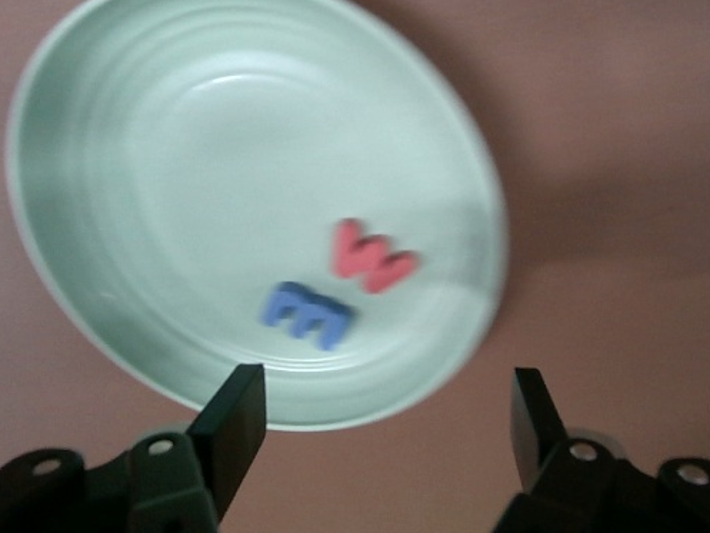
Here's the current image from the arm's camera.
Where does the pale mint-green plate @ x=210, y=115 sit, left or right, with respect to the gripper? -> left
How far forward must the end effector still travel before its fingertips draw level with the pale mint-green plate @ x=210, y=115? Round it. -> ~7 centimetres
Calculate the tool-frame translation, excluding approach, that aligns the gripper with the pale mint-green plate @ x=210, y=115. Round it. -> left 8 centimetres; up 9 centimetres
